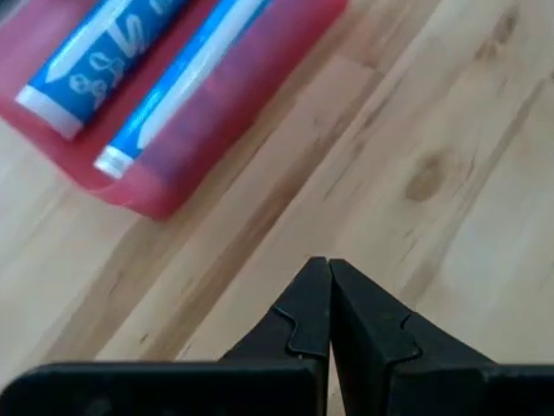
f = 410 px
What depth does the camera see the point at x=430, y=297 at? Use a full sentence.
From where the picture was taken, the point at x=430, y=297 is about 227 mm away.
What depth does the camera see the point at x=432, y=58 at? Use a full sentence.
The point at x=432, y=58 lies at roughly 284 mm from the camera.
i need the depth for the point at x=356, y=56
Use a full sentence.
The estimated depth of the point at x=356, y=56 from the camera is 301 mm.
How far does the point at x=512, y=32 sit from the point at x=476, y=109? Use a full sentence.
The point at x=476, y=109 and the point at x=512, y=32 sit about 69 mm from each other.
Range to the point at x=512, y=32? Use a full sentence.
The point at x=512, y=32 lies at roughly 275 mm from the camera.
